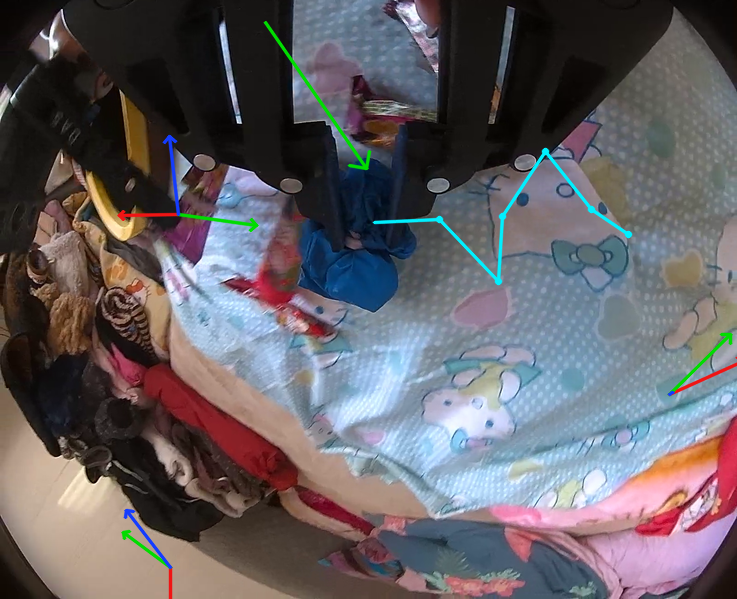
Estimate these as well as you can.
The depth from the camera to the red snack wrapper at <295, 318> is 21.8 cm.
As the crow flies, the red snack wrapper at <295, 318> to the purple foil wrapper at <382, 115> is 16.3 cm.
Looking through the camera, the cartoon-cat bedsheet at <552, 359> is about 14.8 cm away.
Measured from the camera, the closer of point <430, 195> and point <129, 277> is point <430, 195>.
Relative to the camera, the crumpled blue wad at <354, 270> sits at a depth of 12.7 cm.
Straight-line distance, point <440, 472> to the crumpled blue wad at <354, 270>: 24.0 cm.
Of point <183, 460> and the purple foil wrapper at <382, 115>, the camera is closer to the purple foil wrapper at <382, 115>.
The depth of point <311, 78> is 11.0 cm.
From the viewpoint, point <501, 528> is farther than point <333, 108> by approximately 32.3 cm.
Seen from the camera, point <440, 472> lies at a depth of 25.2 cm.
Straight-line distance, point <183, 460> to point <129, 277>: 59.6 cm.
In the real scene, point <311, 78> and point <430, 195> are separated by 10.2 cm, point to point.
